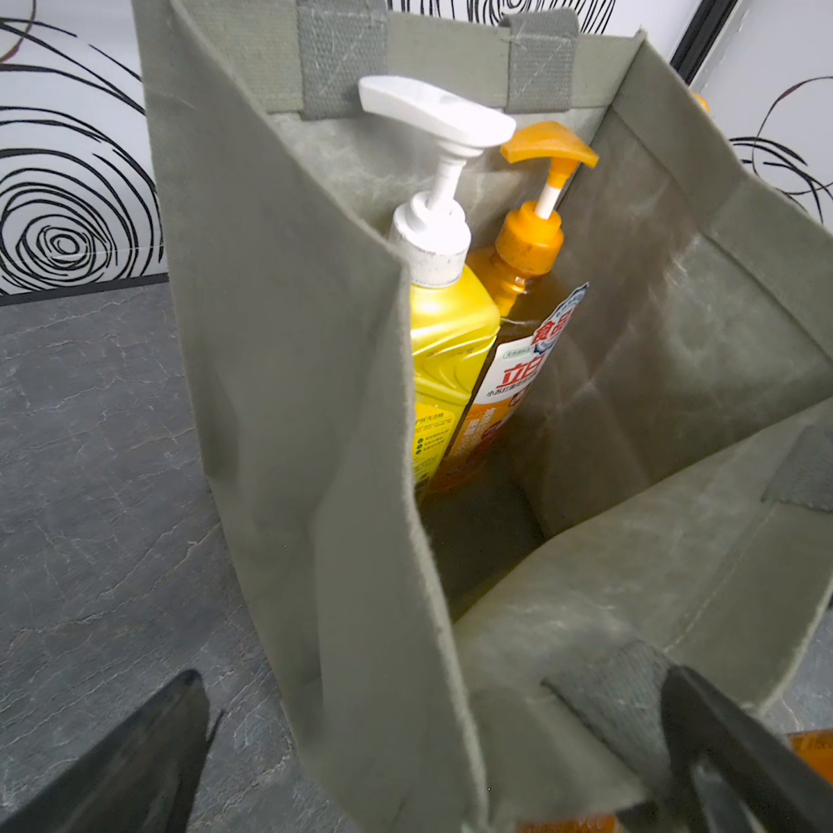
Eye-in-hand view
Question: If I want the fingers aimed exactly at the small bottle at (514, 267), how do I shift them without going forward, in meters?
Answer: right 0.046, up 0.041

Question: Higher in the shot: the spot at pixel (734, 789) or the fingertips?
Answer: the fingertips

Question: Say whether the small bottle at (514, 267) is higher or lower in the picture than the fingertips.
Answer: higher

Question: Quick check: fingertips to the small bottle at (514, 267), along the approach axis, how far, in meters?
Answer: 0.210

